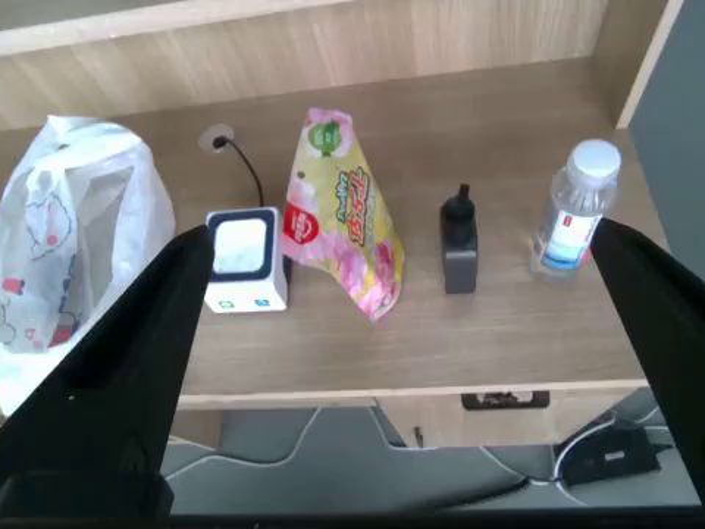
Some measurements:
Please report the distance between the lens and the point at 281,268.
Answer: Approx. 22.8 inches
Estimate the true distance between the point at 228,259 and the point at 157,232.
Answer: Approx. 4.7 inches
How far off is the point at 276,204 from the point at 223,238?
Answer: Approx. 3.8 inches
